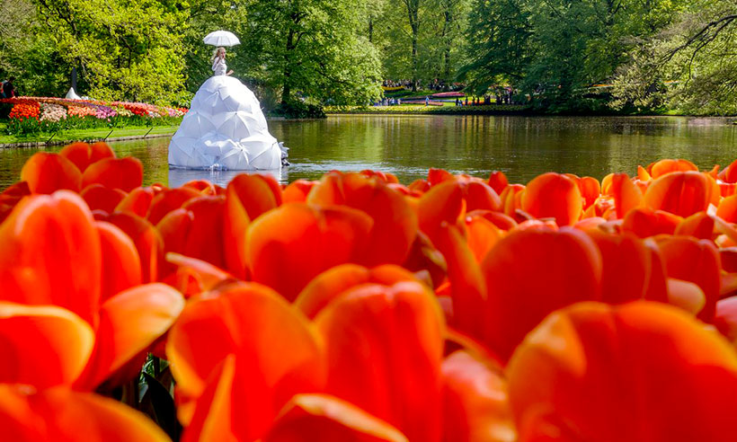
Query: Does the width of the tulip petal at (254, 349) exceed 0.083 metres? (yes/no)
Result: no
